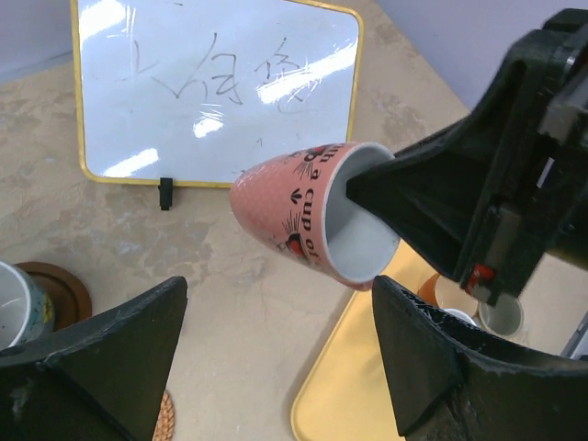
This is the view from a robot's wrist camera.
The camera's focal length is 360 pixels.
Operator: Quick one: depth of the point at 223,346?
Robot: Roughly 38 cm.
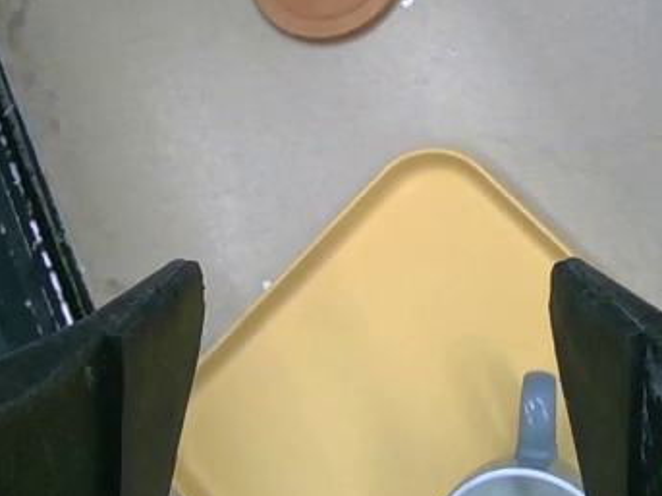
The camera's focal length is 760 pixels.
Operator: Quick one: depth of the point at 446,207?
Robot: Roughly 37 cm.
